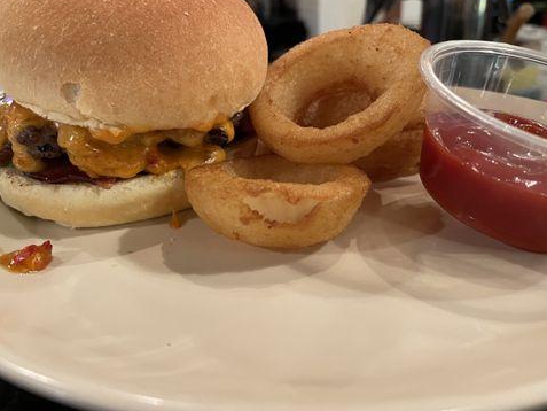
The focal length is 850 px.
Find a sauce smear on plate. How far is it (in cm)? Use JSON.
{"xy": [26, 258], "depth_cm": 32.3}
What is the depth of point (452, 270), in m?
0.32
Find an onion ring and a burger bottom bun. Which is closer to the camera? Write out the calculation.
Onion ring: at (276, 199), depth ≈ 31.6 cm
Burger bottom bun: at (94, 198), depth ≈ 34.8 cm
Comparison: 31.6 < 34.8
Closer: onion ring
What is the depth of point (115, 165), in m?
0.34
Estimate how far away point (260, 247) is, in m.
0.34
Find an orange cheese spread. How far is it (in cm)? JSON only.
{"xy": [104, 146], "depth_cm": 34.3}
